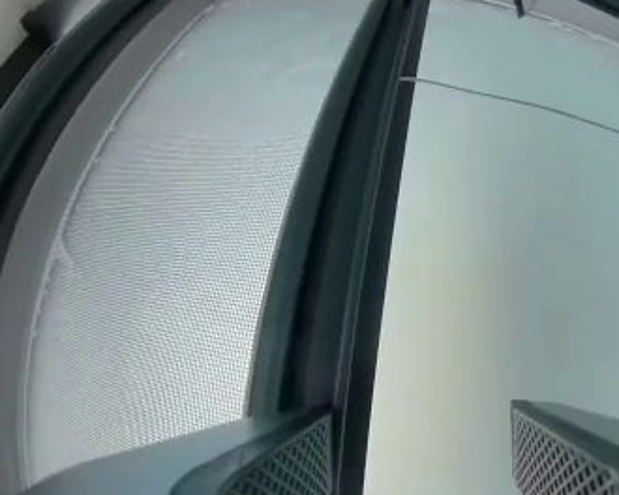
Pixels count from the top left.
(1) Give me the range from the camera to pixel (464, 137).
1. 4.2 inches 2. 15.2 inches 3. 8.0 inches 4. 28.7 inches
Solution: 3
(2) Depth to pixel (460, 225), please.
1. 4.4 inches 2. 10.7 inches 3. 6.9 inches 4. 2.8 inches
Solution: 3
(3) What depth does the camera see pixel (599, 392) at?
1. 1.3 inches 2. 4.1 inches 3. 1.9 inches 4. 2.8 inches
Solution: 2
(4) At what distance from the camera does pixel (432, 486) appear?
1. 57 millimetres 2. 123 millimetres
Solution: 2
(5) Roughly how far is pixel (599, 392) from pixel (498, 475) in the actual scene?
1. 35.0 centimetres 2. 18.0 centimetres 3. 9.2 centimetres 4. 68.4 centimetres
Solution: 3
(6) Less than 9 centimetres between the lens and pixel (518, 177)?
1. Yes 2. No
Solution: 2
